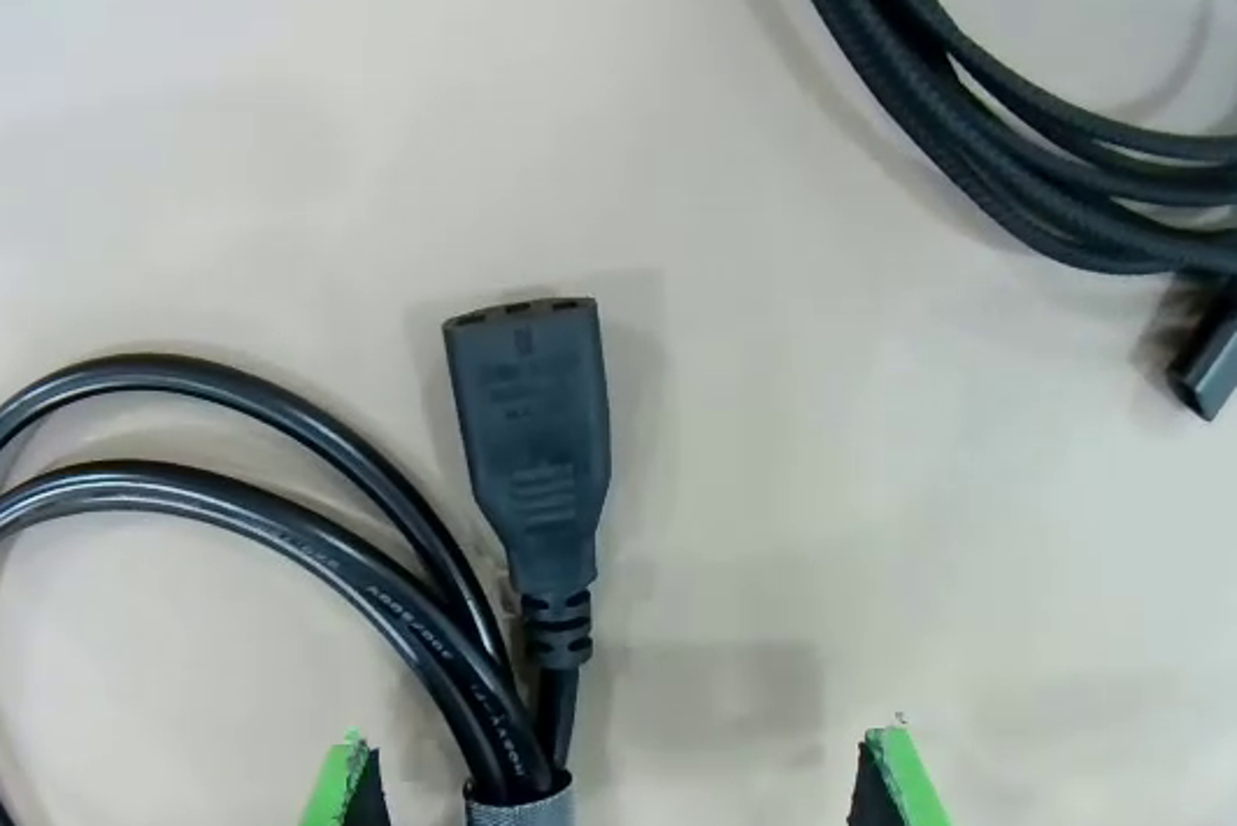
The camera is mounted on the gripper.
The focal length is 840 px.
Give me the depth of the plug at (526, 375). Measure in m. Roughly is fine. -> Looks like 0.12 m.
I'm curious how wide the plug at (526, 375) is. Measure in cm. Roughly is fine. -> Just about 2 cm.
